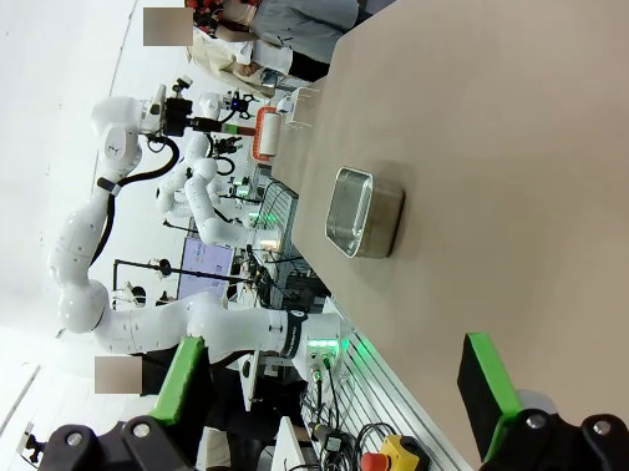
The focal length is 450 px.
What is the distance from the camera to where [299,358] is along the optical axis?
1150 millimetres

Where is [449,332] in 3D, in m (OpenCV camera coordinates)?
(0.148, 0.108, 0.478)

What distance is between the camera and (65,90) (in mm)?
3902

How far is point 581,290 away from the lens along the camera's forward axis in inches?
12.20

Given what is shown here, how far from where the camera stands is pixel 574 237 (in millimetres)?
327

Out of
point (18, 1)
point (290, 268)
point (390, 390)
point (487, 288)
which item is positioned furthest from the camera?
point (18, 1)

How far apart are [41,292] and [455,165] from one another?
15.066 feet

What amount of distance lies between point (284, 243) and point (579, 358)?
1.970m

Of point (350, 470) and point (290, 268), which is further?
point (290, 268)

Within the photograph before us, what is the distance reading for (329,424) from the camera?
113.4 centimetres

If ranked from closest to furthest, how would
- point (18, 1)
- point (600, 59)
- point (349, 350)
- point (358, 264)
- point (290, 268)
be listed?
1. point (600, 59)
2. point (358, 264)
3. point (349, 350)
4. point (290, 268)
5. point (18, 1)

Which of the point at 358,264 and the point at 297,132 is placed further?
the point at 297,132

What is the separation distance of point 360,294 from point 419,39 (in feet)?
1.422

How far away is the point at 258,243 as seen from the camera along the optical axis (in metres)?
2.327

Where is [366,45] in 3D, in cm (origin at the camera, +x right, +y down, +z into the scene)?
(11.2, -42.3, 94.0)

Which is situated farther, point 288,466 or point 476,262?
point 288,466

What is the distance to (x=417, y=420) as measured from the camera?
0.753 m

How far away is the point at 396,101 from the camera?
72.9 centimetres

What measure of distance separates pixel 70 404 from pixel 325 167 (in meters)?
3.337

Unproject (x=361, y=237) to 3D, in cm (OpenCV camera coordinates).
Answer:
(6.5, 0.3, 62.3)

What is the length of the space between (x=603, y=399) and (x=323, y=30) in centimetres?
239.3

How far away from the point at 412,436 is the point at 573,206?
0.580 m

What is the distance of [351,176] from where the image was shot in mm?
753
